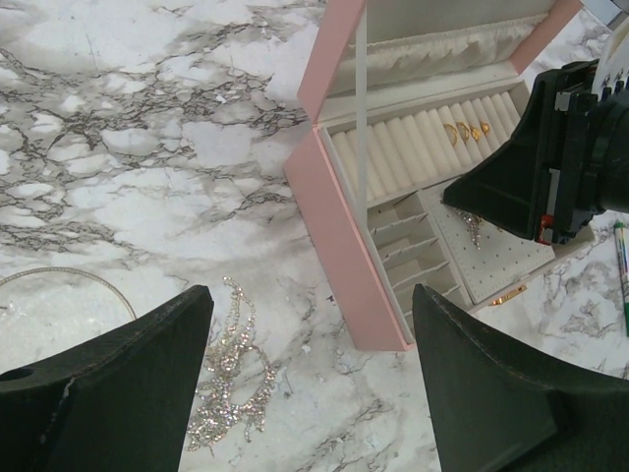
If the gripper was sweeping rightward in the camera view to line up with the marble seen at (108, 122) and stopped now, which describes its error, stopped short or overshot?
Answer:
overshot
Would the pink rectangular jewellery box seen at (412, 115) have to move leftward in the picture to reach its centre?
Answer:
yes
